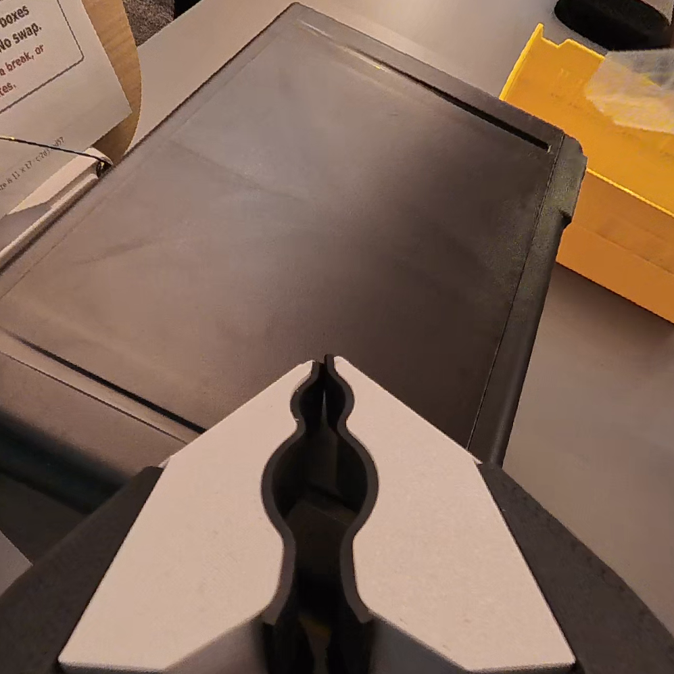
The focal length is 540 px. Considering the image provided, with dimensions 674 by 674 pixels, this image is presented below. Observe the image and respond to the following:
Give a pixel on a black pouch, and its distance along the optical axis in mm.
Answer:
[606, 10], 965 mm

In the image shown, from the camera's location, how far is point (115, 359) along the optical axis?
0.495ft

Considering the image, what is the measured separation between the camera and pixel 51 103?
278 millimetres

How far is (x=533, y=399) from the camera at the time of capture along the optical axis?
0.467 meters

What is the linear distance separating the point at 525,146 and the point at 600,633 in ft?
0.805

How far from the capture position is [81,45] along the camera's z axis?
291 millimetres

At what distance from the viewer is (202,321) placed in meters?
0.166

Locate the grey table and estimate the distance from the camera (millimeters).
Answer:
[649, 466], 456 millimeters

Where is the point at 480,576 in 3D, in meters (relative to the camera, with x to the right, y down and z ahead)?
(0.020, 0.034, 0.072)

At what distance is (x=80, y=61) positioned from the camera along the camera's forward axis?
0.958 ft

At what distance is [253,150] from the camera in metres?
0.219

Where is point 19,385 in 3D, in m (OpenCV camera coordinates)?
(-0.083, 0.014, 0.139)

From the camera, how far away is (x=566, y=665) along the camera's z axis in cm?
6.0

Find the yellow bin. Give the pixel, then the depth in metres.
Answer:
(663, 242), 0.511 metres
